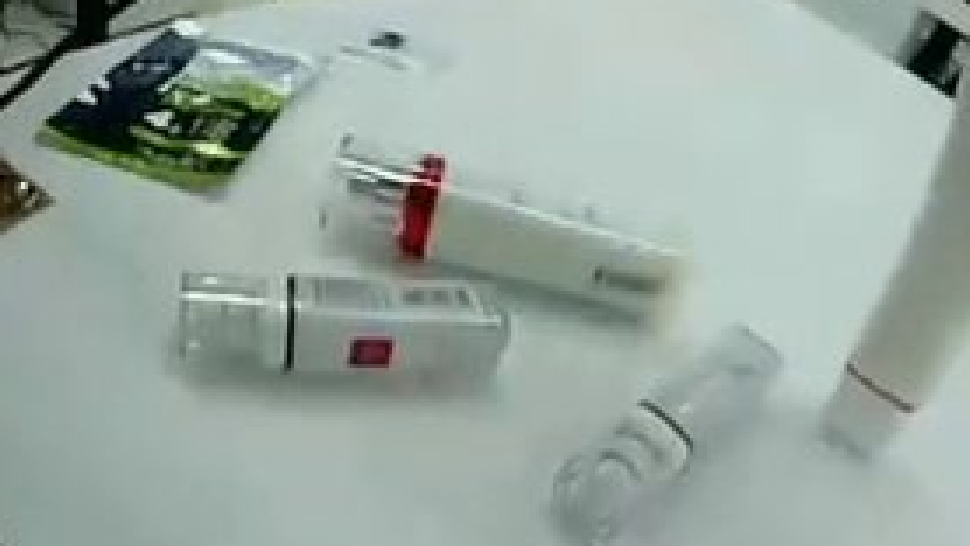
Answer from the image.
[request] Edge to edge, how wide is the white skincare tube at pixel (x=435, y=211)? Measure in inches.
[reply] That'd be about 1.5 in.
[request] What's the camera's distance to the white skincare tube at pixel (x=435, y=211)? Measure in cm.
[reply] It's 31.6 cm away.
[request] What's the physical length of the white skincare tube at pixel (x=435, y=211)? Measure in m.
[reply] It measures roughly 0.162 m.
